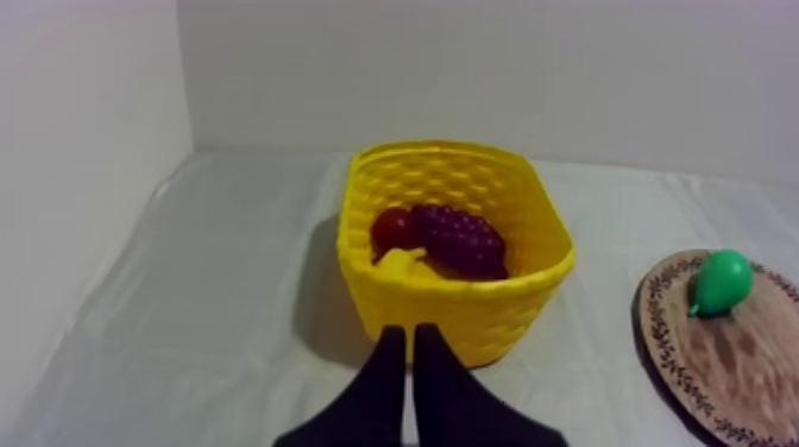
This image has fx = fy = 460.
How much is the width of the small red fruit at (x=392, y=227)? Give it in mm. Number only.
46

Depth reading at the small red fruit at (x=392, y=227)? Give it in mm. Number only.
483

Please tell me whether the yellow basket at (x=476, y=177) or the round wooden board at (x=722, y=359) is farther from the camera.
yellow basket

